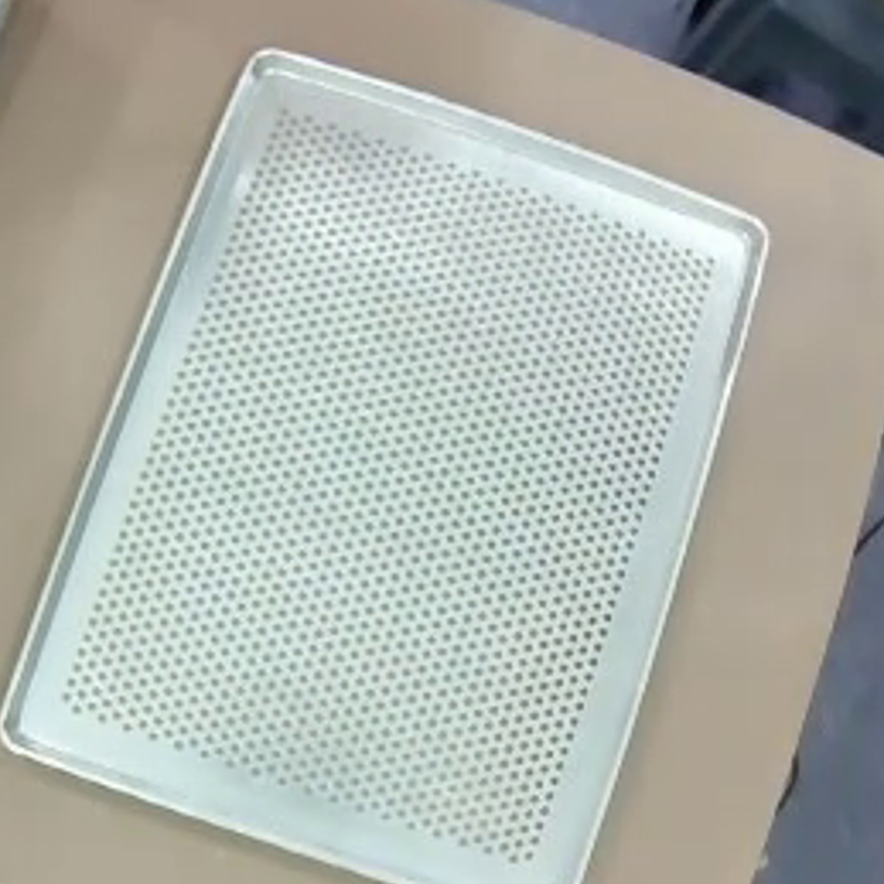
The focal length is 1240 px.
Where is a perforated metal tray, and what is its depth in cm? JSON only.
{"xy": [404, 469], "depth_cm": 63.7}
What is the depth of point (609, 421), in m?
0.64
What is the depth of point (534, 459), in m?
0.64
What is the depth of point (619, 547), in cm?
63.4
